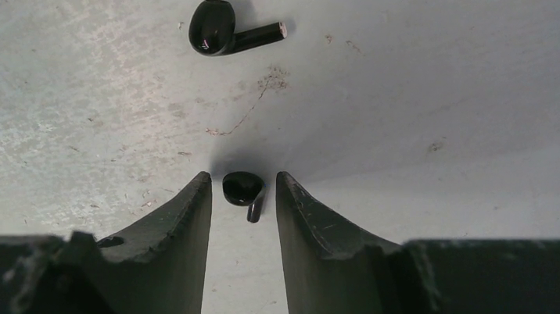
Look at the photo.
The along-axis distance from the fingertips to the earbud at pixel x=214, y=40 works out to 1.2 centimetres.
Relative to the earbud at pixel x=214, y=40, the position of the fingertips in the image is lower.
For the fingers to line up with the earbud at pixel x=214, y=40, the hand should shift 0.9 centimetres to the left.
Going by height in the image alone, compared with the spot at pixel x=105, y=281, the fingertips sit higher.
